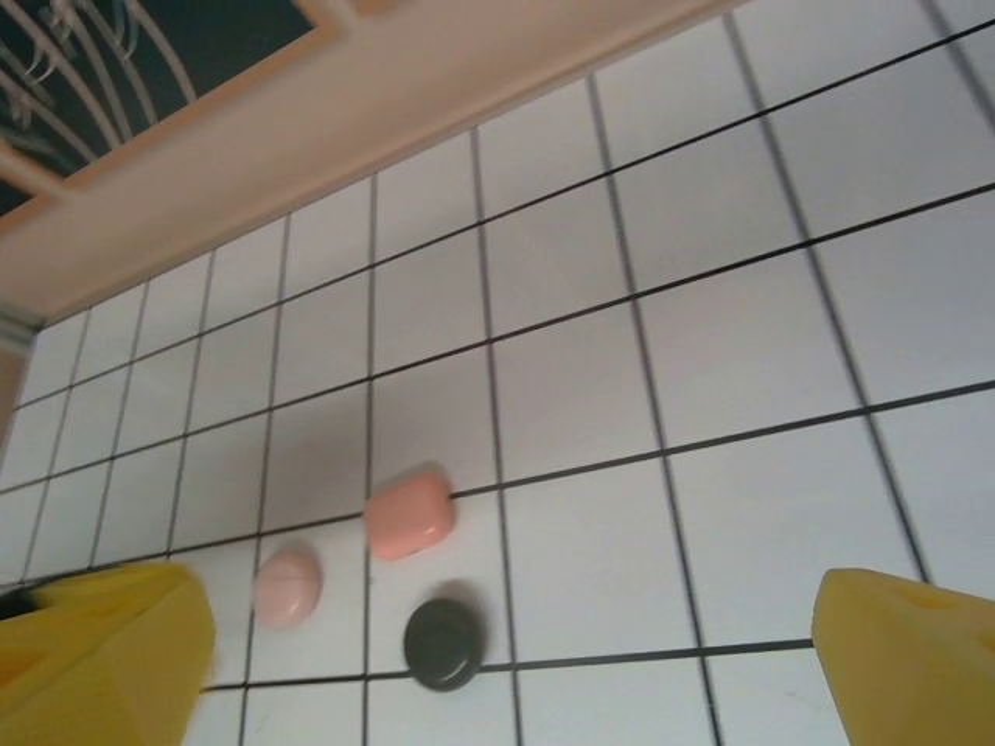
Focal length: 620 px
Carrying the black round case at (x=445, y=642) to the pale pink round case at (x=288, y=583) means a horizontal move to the left in the frame.
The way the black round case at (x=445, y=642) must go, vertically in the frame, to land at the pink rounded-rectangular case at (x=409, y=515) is up.
